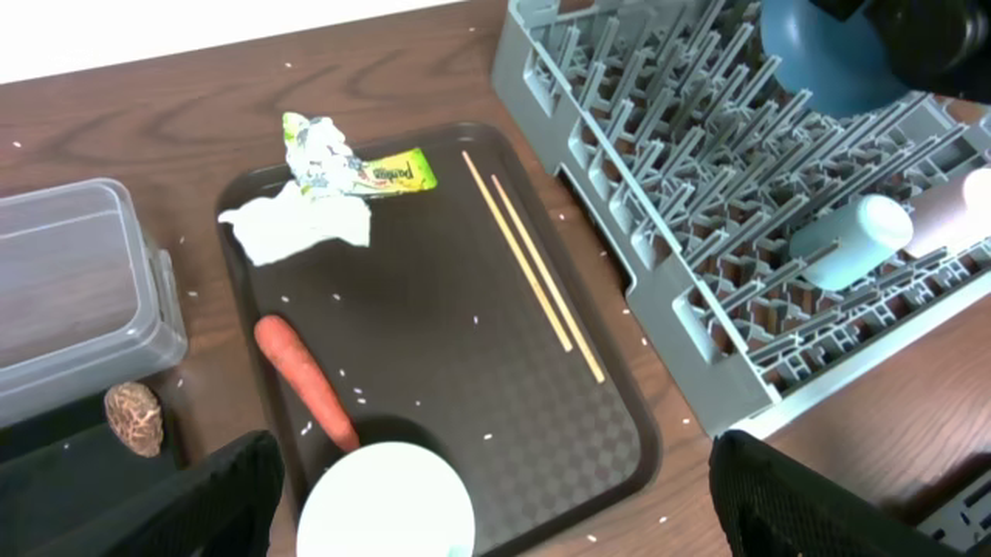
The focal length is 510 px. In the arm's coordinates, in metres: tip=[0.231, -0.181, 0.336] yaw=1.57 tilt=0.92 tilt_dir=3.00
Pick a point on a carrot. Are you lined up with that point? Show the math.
Carrot: pixel (276, 339)
Spot straight below the gripper: (422, 507)
Error right in the image ~ -0.125 m
Error up in the image ~ 0.123 m
Image right, in the arm's axes = (cos(yaw), sin(yaw)) = (cos(1.57), sin(1.57)) = (0.001, 1.000)
Image up, in the arm's axes = (-sin(yaw), cos(yaw)) = (-1.000, 0.001)
Move = error right * image right + error up * image up = -0.125 * (0.001, 1.000) + 0.123 * (-1.000, 0.001) = (-0.123, -0.125) m
New position = tip + move = (0.231, -0.181) + (-0.123, -0.125) = (0.108, -0.306) m
Distance to move = sqrt((-0.123)**2 + (-0.125)**2) = 0.175 m
Lined up (within 0.02 m)? 0.175 >= 0.02, so no
